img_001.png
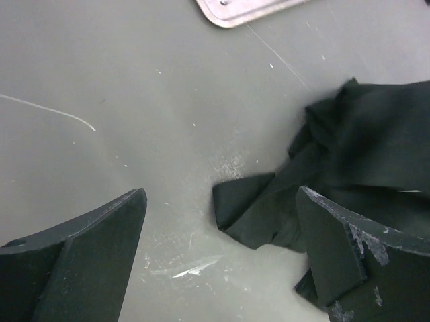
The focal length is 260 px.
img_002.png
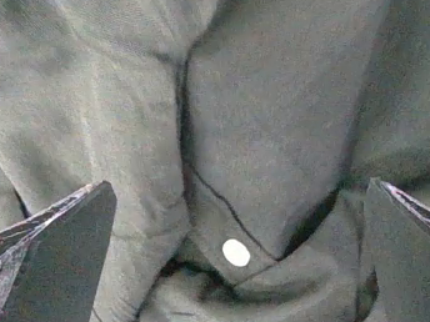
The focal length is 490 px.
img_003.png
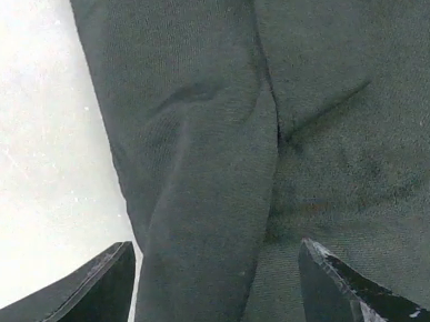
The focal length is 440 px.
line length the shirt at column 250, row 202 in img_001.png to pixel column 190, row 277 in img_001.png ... 0.12 m.
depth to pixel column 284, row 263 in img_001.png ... 0.38 m.
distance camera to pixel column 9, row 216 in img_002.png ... 0.27 m.
